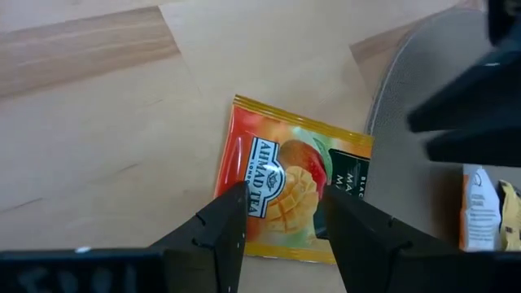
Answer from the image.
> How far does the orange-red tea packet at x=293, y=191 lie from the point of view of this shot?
approx. 11.2 cm
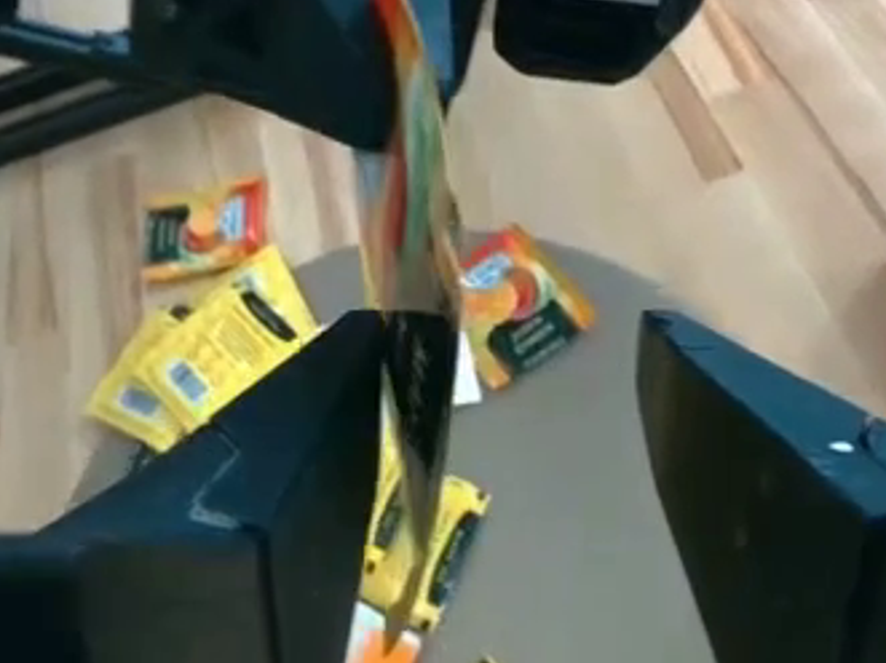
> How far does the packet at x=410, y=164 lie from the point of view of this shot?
approx. 11.0 cm
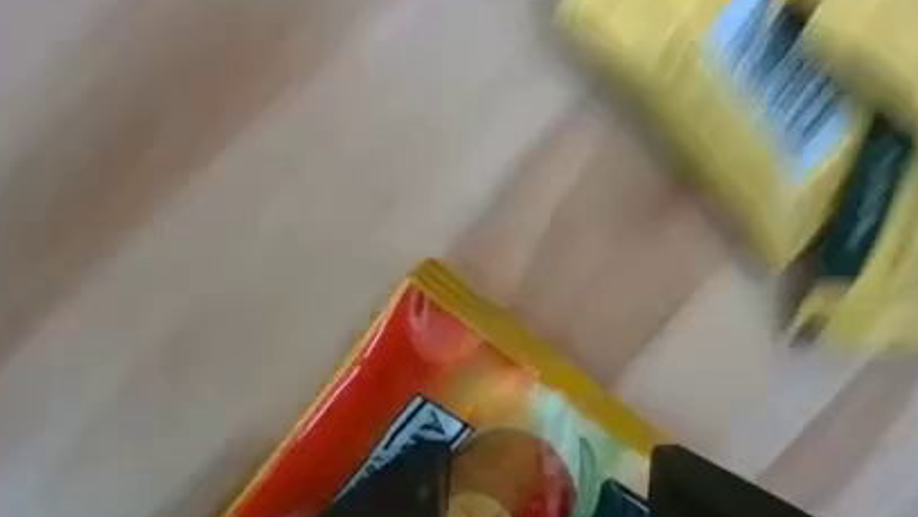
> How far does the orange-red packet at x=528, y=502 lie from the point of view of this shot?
approx. 10.1 cm
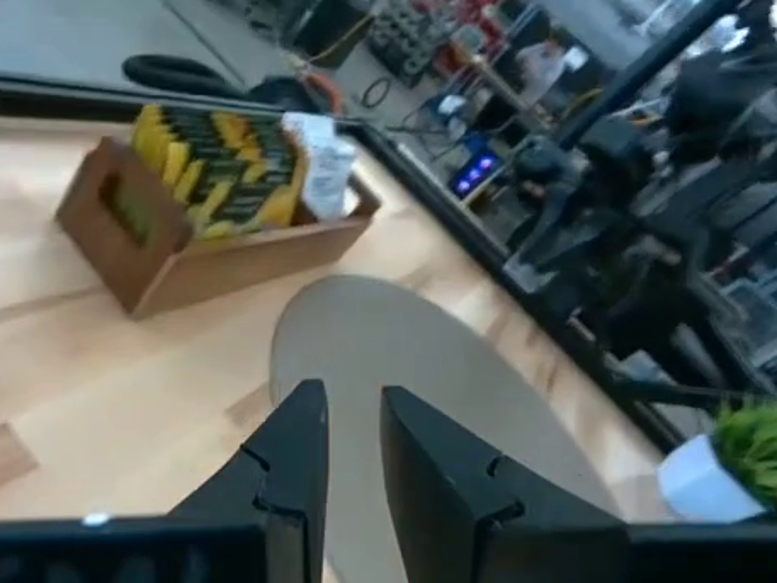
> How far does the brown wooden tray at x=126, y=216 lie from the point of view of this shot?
approx. 26.9 cm
